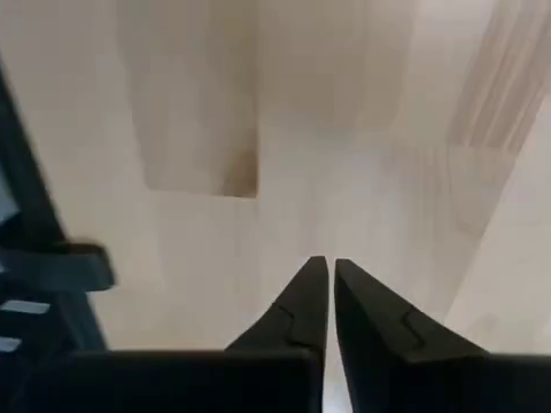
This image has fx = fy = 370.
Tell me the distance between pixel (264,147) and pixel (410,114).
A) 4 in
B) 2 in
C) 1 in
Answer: B) 2 in
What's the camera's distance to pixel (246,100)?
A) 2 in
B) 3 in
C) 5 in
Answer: C) 5 in
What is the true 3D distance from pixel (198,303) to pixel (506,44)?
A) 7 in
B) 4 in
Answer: A) 7 in
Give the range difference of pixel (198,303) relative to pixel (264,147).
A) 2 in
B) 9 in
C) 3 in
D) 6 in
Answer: A) 2 in
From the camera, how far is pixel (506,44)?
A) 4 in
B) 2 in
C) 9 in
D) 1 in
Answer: A) 4 in
